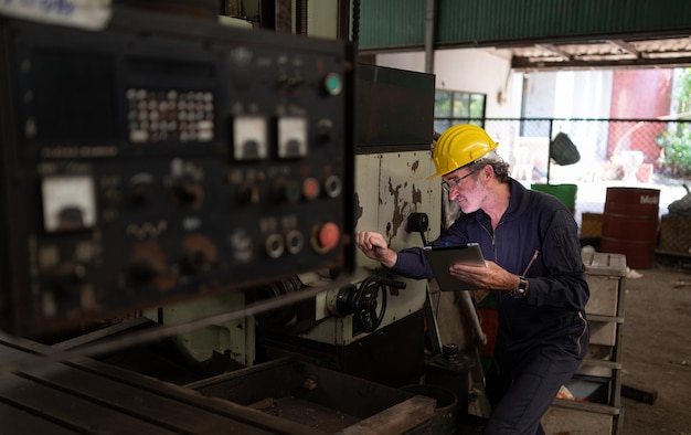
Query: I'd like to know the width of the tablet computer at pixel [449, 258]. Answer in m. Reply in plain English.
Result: It's about 0.19 meters across.
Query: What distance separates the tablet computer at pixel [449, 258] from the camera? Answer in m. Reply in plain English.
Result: Roughly 3.92 meters from the viewpoint.
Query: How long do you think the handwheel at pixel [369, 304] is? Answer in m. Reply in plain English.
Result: Estimated 0.25 meters.
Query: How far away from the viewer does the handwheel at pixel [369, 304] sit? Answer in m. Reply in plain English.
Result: I'd say 4.01 meters.
